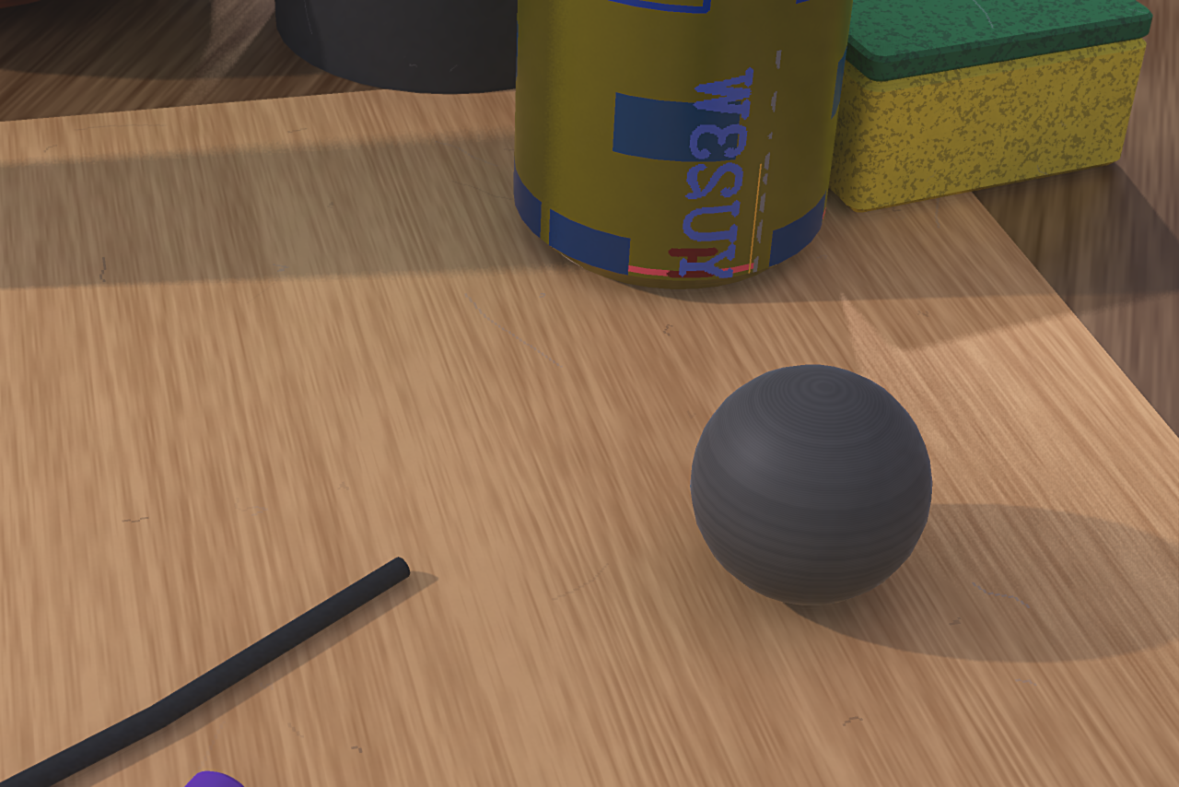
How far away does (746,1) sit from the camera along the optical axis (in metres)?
0.363

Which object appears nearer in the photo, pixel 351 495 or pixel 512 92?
pixel 351 495

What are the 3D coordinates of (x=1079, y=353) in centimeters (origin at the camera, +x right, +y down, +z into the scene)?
(9.9, -0.8, 39.3)

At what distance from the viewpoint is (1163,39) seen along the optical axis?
1.696 feet

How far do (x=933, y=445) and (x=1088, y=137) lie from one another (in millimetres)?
118

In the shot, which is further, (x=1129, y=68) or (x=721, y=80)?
(x=1129, y=68)

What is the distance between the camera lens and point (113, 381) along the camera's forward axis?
37.1 centimetres

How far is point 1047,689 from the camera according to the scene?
31.4cm

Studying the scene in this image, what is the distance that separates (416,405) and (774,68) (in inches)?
3.71

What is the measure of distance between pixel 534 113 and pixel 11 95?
0.475 ft

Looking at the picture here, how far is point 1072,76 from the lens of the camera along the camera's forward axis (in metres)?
0.435

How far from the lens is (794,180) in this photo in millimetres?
395

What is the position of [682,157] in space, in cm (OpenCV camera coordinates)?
(1.8, -4.6, 38.1)

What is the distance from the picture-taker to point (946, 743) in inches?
11.94

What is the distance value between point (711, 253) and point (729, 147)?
0.024 meters

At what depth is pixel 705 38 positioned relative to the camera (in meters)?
0.366

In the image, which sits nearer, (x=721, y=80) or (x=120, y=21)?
(x=721, y=80)
